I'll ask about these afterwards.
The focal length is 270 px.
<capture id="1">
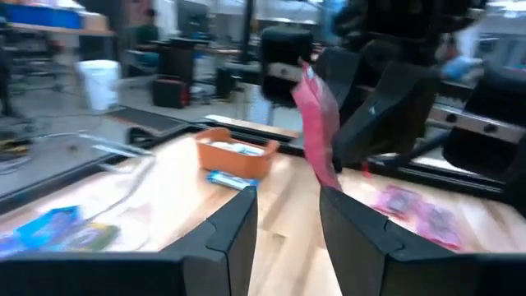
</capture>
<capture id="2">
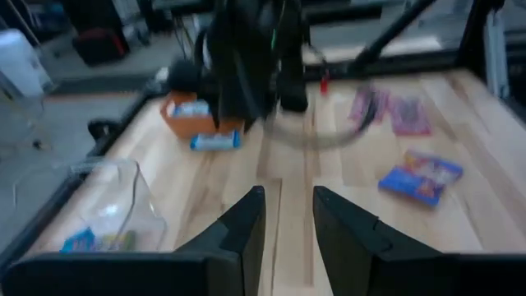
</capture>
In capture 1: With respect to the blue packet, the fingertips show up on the right side of the frame.
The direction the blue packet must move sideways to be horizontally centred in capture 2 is left.
